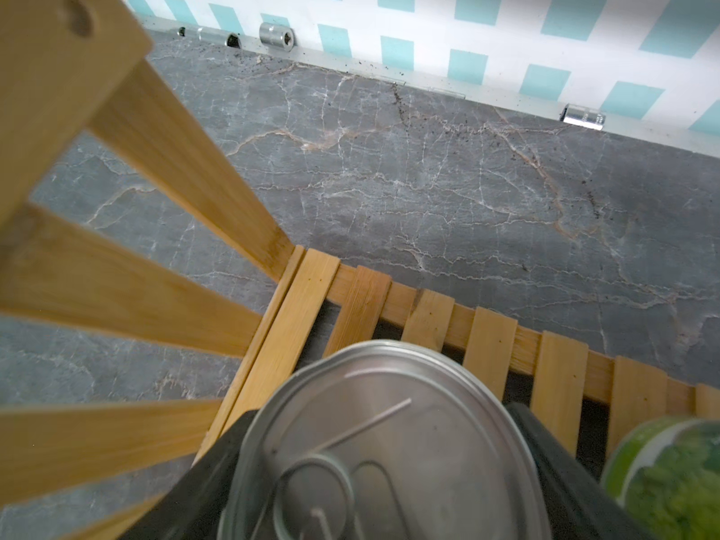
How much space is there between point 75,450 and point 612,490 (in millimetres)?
167

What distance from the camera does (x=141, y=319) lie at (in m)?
0.10

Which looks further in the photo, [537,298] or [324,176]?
[324,176]

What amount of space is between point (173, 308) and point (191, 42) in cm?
28.6

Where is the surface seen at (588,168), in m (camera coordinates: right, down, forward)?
(0.146, -0.061, 0.180)

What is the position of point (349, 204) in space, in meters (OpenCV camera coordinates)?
(-0.006, -0.041, 0.199)

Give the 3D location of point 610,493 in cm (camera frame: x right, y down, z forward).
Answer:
(8.8, 7.3, 10.1)

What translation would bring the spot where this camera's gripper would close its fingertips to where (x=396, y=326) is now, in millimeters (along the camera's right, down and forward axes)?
(11, -21, 58)

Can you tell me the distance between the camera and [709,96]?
18.4 centimetres

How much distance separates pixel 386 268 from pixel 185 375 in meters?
0.13

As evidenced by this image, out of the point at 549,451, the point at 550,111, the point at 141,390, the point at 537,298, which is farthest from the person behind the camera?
the point at 550,111

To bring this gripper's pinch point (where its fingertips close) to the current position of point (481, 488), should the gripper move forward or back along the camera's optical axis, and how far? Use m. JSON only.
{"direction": "back", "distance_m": 0.028}

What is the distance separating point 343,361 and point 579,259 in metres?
0.15

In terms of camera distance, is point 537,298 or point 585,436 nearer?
point 585,436

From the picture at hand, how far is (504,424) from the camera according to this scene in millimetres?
73

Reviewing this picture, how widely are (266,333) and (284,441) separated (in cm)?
8.5

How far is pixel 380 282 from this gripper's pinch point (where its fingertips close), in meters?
0.07

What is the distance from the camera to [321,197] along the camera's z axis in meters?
0.20

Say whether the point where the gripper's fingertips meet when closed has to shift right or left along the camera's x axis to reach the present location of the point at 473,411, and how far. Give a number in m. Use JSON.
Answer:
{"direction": "right", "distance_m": 0.021}

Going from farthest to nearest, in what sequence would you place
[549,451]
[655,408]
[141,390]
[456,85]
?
[456,85] > [141,390] > [655,408] > [549,451]

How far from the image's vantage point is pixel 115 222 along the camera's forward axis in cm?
22.4

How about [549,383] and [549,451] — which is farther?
[549,383]

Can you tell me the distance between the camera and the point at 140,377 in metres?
0.18

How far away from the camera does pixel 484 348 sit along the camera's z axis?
13.8cm

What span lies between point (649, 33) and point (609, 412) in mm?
215

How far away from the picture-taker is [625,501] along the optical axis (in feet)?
0.31

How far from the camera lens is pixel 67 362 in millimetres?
194
